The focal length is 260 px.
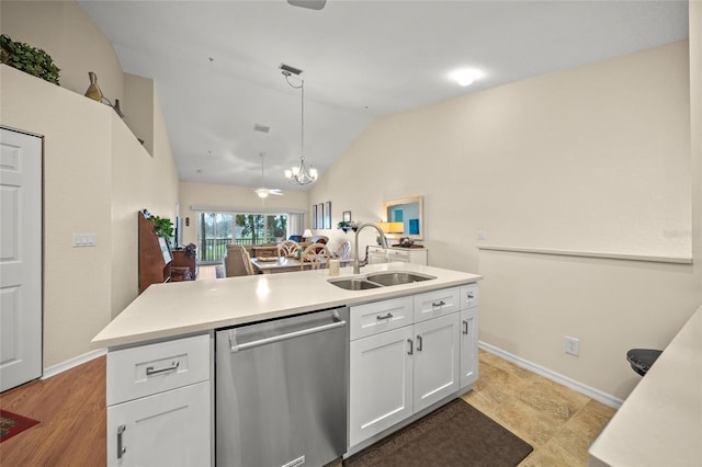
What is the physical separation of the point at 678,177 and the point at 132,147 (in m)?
4.94

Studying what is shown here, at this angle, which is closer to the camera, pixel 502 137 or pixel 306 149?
pixel 502 137

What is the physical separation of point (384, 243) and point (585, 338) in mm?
1846

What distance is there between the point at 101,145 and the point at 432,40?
3165 millimetres

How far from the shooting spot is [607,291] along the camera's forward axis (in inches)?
80.4

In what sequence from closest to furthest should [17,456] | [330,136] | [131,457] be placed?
[131,457] → [17,456] → [330,136]

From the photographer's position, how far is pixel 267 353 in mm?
1191

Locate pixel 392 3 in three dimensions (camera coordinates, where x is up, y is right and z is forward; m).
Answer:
(1.79, 0.32, 2.06)

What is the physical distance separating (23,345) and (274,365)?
90.9 inches

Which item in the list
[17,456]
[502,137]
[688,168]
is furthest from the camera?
[502,137]

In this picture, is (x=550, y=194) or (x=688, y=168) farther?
(x=550, y=194)

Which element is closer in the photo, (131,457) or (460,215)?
(131,457)

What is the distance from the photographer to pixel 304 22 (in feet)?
7.90

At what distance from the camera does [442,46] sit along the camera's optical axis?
246 centimetres

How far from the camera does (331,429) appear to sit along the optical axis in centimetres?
137

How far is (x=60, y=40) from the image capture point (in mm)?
2469

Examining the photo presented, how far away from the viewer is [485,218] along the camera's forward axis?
3072mm

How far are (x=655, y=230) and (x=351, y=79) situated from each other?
3.30 meters

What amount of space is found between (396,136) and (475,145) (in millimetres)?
1658

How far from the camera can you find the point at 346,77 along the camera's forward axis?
3.35 metres

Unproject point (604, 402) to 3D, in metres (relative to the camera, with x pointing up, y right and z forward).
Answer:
(-1.29, 1.93, 2.01)

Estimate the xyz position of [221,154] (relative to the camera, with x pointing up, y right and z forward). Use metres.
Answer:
(1.96, -3.20, 6.50)

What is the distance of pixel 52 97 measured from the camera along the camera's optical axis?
2.12 m
